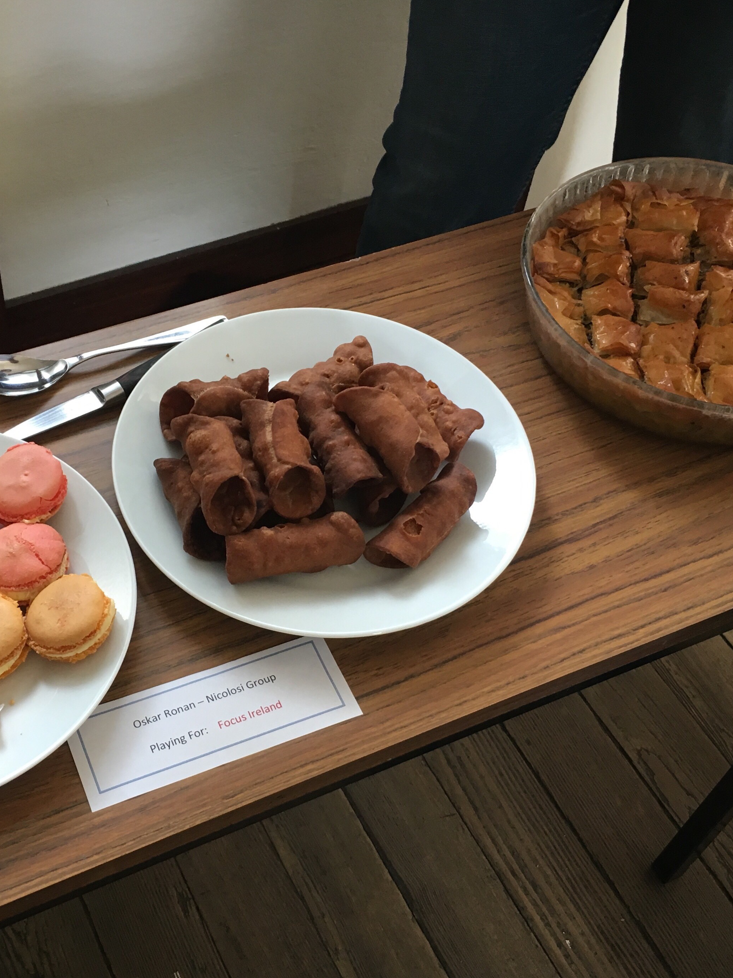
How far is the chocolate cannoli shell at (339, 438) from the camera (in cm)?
79.5
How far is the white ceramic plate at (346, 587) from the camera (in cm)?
83.2
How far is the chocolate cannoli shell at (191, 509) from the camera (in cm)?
78.8
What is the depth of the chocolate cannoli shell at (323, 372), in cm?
86.2
